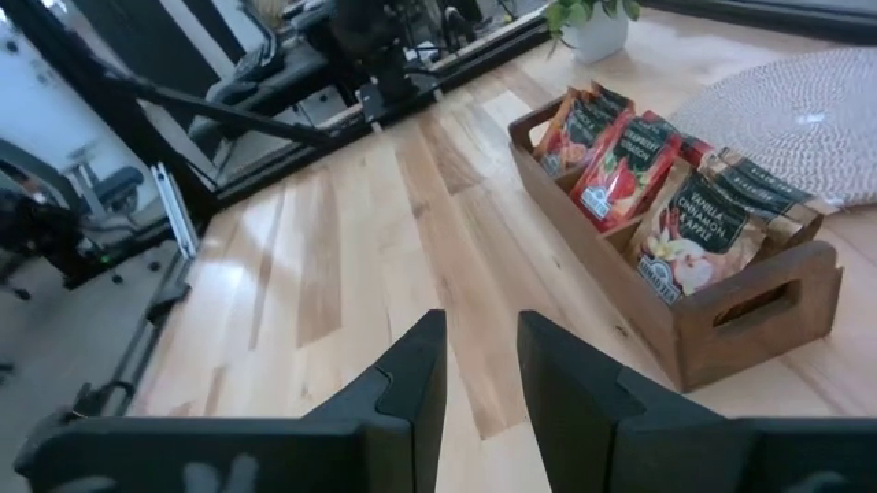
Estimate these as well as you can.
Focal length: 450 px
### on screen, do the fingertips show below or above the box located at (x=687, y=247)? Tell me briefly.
In the camera image, the fingertips are below the box located at (x=687, y=247).

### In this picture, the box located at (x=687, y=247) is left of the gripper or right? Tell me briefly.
The box located at (x=687, y=247)? right.

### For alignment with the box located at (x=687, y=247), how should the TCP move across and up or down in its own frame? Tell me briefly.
Move 4.5 in right and 0.8 in down.

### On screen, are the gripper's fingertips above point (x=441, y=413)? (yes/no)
Yes.

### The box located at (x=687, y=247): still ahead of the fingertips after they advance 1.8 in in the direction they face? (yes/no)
yes

